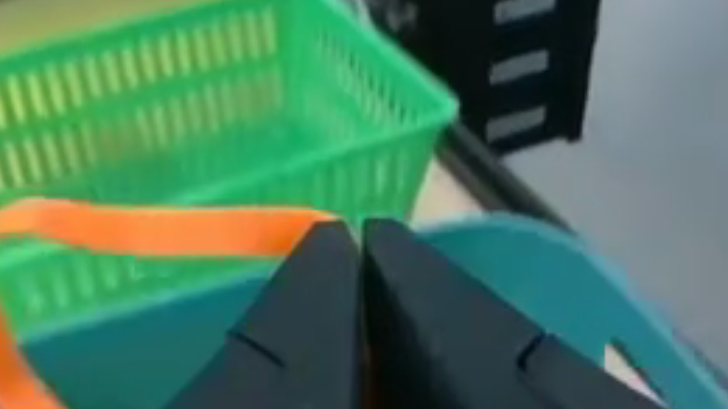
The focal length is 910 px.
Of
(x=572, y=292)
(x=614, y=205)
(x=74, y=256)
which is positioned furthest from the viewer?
(x=614, y=205)

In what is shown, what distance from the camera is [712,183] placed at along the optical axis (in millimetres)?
1654

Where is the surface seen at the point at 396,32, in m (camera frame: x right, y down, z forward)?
(0.019, -0.106, 0.553)

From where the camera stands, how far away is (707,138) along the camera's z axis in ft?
5.772

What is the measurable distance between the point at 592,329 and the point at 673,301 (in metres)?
1.305

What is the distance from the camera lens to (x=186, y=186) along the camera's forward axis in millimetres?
333

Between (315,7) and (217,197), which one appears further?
(315,7)

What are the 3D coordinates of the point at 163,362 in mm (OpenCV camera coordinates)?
(-46, 36, 211)

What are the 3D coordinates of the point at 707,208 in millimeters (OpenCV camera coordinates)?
(576, 2, 1608)

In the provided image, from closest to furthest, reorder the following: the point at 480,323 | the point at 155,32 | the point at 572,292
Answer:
the point at 480,323
the point at 572,292
the point at 155,32

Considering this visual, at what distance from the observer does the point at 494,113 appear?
1.978 ft

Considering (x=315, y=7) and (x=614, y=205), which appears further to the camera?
(x=614, y=205)

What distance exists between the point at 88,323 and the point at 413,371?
0.135 m

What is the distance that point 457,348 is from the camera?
0.076 m

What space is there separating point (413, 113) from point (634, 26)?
1949mm

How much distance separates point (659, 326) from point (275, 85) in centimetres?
19.9

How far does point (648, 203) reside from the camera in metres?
1.612

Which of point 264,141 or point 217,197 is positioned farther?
point 264,141

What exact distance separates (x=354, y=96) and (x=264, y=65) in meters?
0.048

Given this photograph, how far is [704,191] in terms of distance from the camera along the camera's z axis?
164.1 centimetres

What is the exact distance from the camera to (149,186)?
332mm

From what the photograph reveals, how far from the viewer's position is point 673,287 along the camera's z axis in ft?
4.787

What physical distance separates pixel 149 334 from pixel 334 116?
150mm
